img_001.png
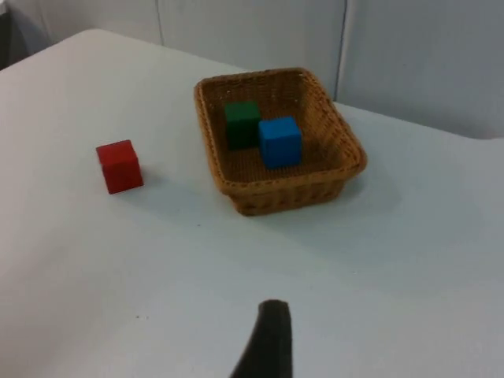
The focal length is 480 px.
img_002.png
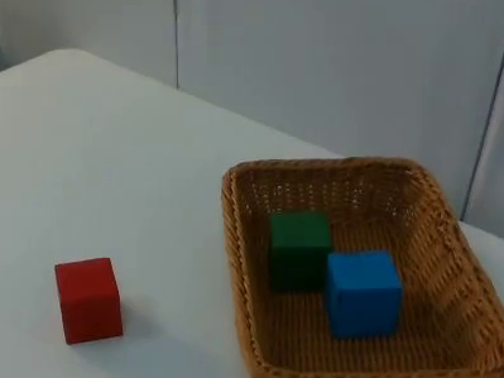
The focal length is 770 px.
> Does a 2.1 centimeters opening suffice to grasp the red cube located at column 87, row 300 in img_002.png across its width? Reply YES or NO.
NO
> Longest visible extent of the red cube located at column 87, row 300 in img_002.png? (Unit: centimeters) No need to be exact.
roughly 7 centimeters
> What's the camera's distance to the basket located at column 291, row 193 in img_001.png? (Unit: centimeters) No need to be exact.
roughly 60 centimeters
